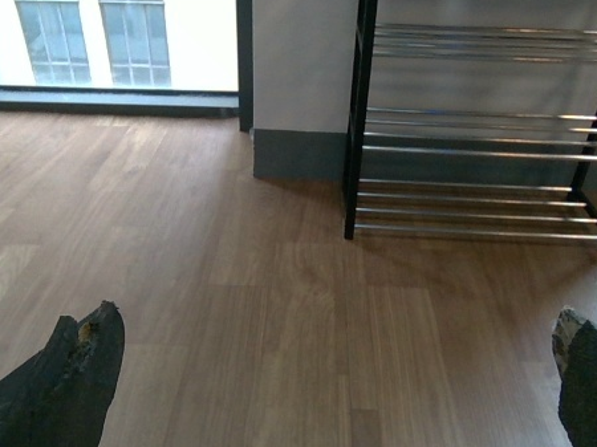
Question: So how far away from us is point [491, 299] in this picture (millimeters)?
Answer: 856 millimeters

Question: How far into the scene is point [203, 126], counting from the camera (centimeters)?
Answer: 143 centimeters

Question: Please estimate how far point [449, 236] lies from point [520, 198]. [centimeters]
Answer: 26 centimeters

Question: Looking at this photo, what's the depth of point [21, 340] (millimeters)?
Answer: 758 millimeters

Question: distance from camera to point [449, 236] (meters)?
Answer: 1.00 meters

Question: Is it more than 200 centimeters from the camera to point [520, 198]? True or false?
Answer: false

